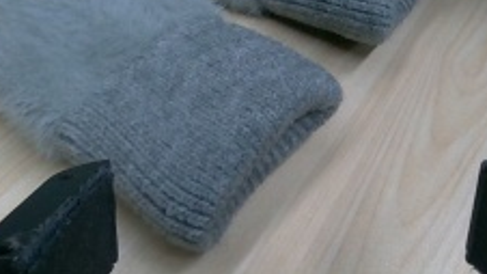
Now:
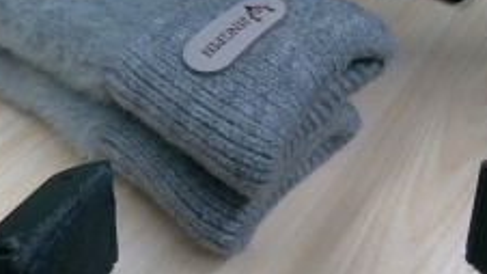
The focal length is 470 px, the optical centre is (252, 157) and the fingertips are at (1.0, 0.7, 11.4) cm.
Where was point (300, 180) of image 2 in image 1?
[279, 163]
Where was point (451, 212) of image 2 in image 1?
[443, 192]
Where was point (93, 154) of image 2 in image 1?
[52, 151]
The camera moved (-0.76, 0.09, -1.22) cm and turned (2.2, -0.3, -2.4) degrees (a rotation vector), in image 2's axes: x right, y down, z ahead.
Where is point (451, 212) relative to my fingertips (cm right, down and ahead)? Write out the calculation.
In image 1: (443, 192)
Lens distortion: small
With the camera's turn undone = (443, 192) rotated by (-2.2, 0.3, 2.4) degrees = (445, 218)
Parallax in x = 445 - 451 = -6 px, too small to triangulate
Depth ≈ 18.9 cm
Right of the camera = (x - centre x) · depth / focal length = (451 - 252) · 18.9 / 470 = 8.0 cm
Down from the camera = (y - centre y) · depth / focal length = (212 - 157) · 18.9 / 470 = 2.2 cm
Offset = (right, down, depth) - fingertips = (8.0, 2.2, 18.9) - (1.0, 0.7, 11.4) = (7.0, 1.5, 7.5) cm
Would the fingertips close on that exact spot? no
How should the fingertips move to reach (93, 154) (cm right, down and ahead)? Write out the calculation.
In image 1: (52, 151)
Lens distortion: small
With the camera's turn undone = (52, 151) rotated by (-2.2, 0.3, 2.4) degrees = (55, 161)
Parallax in x = 55 - 93 = -38 px
Pixels from centre = 55 - 252 = -197 px
Depth = (focal length · move right - pixels from centre · move ahead) / parallax = (470 · (-0.76) - (-197) · (-1.22)) / (-38) = (-357.2 - 240.34) / (-38) = -597.54 / (-38) = 15.7 cm
Right of the camera = (x - centre x) · depth / focal length = (93 - 252) · 15.7 / 470 = -5.3 cm
Down from the camera = (y - centre y) · depth / focal length = (154 - 157) · 15.7 / 470 = -0.1 cm
Offset = (right, down, depth) - fingertips = (-5.3, -0.1, 15.7) - (1.0, 0.7, 11.4) = (-6.3, -0.8, 4.3) cm
Would the fingertips close on that exact spot? no
